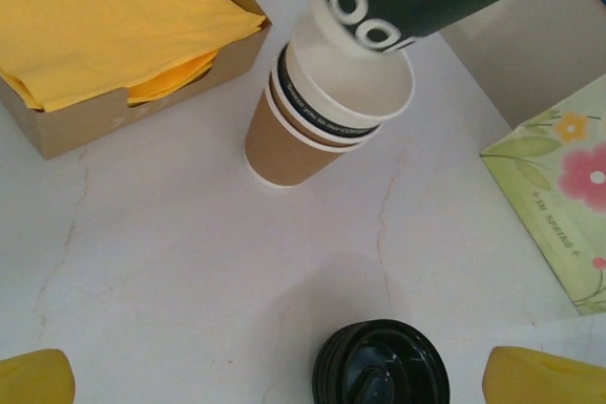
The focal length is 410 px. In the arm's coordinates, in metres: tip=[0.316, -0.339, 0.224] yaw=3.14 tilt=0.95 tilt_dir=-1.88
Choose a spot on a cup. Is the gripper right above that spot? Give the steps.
Cup: at (380, 384)
Going straight down, the gripper lands at: (155, 397)
Gap right in the image ~ 0.144 m
Gap up in the image ~ 0.007 m
Image right, in the arm's axes = (cos(yaw), sin(yaw)) = (cos(3.14), sin(3.14)) = (-1.000, 0.002)
Image up, in the arm's axes = (-sin(yaw), cos(yaw)) = (-0.002, -1.000)
Move = gap right * image right + gap up * image up = 0.144 * (-1.000, 0.002) + 0.007 * (-0.002, -1.000) = (-0.144, -0.007) m
New position = tip + move = (0.316, -0.339) + (-0.144, -0.007) = (0.172, -0.346) m
Distance to move = sqrt((-0.144)**2 + (-0.007)**2) = 0.144 m
Lined up (within 0.02 m)? 0.144 >= 0.02, so no
